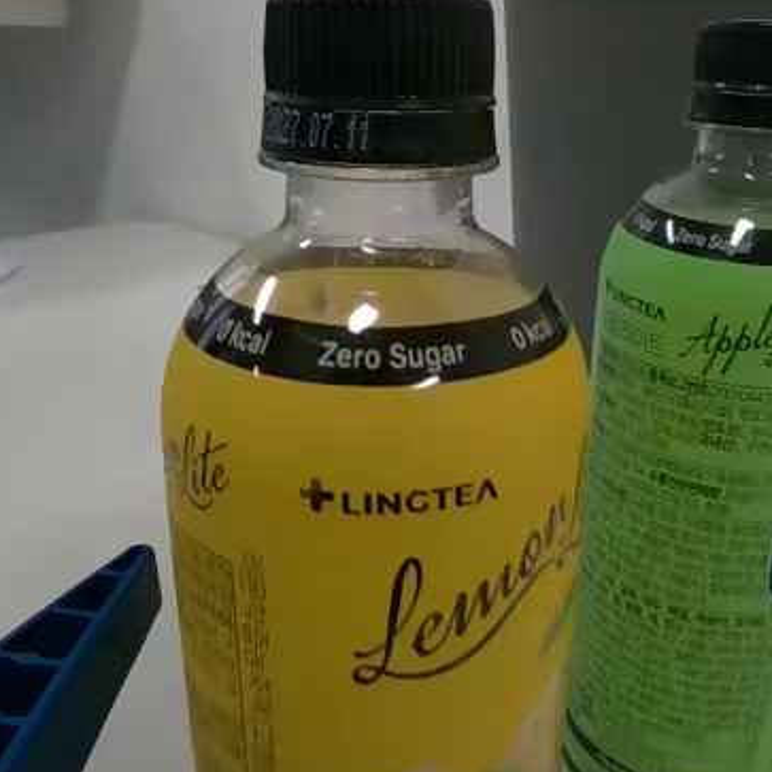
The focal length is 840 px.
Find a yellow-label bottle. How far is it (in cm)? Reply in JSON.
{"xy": [375, 594], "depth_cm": 10.3}
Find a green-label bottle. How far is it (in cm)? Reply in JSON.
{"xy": [728, 488], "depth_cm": 17.7}
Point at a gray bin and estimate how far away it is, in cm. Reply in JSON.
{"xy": [598, 103], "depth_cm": 31.6}
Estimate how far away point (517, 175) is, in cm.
37.7
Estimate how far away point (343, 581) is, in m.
0.102
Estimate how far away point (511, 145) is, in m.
0.378
